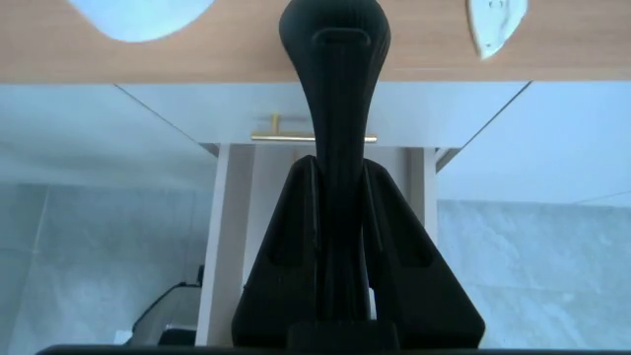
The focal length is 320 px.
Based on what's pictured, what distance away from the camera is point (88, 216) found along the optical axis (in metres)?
1.073

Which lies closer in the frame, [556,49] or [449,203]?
[556,49]

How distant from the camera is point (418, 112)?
0.343 meters

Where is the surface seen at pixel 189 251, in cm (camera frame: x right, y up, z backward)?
(-39.3, -23.9, -101.5)

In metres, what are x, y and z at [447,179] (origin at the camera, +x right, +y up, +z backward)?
(0.272, -0.008, -0.661)

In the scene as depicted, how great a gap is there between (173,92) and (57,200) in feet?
3.569

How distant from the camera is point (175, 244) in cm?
102.5

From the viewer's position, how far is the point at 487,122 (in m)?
0.360

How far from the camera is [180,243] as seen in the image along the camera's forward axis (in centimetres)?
102.3

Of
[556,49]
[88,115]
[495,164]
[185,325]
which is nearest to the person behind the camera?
[556,49]

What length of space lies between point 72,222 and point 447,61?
125.8 centimetres

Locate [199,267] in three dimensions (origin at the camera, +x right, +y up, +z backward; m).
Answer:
(-0.358, -0.285, -1.004)

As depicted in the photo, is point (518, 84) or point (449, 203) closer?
point (518, 84)

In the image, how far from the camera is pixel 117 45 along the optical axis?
27.7 centimetres

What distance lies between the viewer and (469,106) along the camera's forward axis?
12.58 inches

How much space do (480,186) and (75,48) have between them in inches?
29.05

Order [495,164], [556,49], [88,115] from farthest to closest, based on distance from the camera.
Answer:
[495,164] > [88,115] > [556,49]

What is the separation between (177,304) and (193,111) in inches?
24.01

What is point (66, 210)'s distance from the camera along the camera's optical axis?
1.084 meters

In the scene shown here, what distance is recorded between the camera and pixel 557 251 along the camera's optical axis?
2.961 ft

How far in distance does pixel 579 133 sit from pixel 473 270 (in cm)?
64.1

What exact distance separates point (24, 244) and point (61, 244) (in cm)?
10.6

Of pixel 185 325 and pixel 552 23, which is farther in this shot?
pixel 185 325
